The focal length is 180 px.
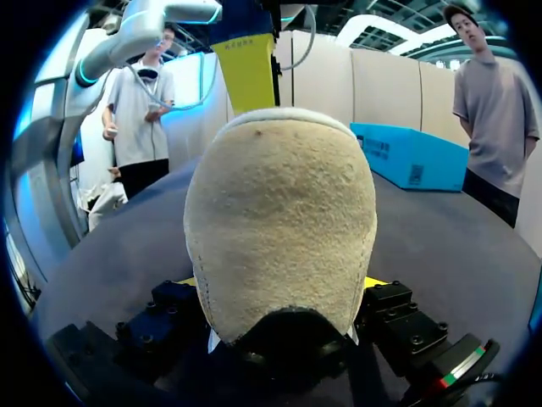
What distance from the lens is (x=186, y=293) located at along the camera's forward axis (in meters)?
0.070

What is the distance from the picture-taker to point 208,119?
1.673m

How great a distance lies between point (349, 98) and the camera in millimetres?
1514

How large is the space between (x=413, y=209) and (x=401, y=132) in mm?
190

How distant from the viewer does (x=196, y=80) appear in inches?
54.75

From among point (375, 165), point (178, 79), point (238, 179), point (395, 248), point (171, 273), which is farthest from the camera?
point (178, 79)

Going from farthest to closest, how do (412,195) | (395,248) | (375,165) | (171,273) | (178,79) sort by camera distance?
(178,79)
(375,165)
(412,195)
(395,248)
(171,273)

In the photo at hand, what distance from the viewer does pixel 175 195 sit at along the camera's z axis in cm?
31.9

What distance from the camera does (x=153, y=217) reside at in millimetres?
236

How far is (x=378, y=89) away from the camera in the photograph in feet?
4.482

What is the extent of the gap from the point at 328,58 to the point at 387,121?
2.944ft

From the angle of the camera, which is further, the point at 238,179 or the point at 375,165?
the point at 375,165

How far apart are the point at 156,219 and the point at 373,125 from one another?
0.575 meters

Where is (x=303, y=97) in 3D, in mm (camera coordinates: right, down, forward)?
(189, -1007, 1380)

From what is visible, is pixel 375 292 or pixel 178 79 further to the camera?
pixel 178 79

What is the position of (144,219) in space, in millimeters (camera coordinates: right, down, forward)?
(-229, 17, 231)

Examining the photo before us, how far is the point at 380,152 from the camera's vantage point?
0.421 meters

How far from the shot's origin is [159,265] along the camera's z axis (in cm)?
14.5

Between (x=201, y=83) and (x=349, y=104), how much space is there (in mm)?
1598

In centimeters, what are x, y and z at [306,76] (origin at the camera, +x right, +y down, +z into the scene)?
(21.3, -119.6, 128.8)

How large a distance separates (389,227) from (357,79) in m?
1.950

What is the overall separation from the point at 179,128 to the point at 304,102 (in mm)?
1365

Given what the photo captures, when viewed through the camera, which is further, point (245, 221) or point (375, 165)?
point (375, 165)
